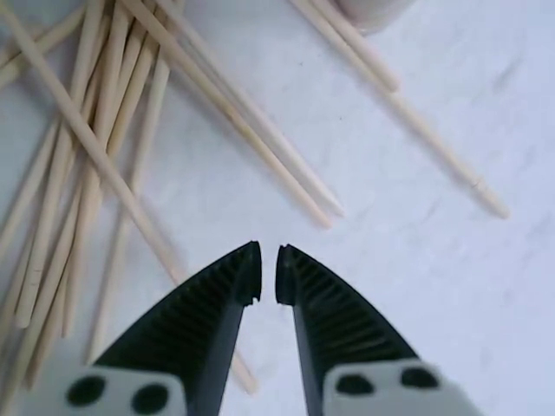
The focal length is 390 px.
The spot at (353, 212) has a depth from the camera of 190 mm.
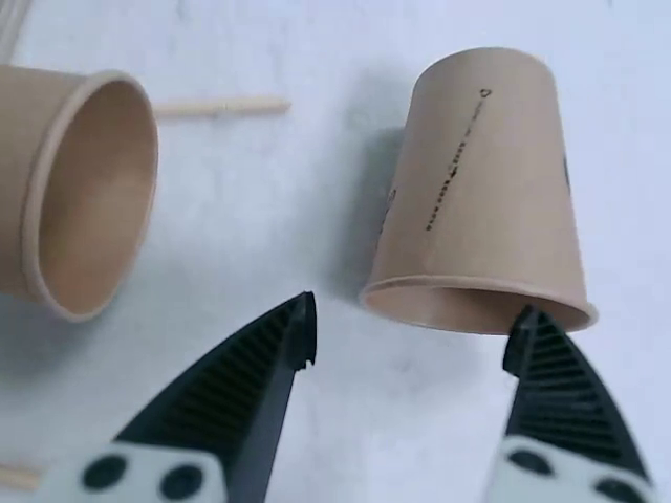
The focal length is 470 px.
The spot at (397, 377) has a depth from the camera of 193 mm.
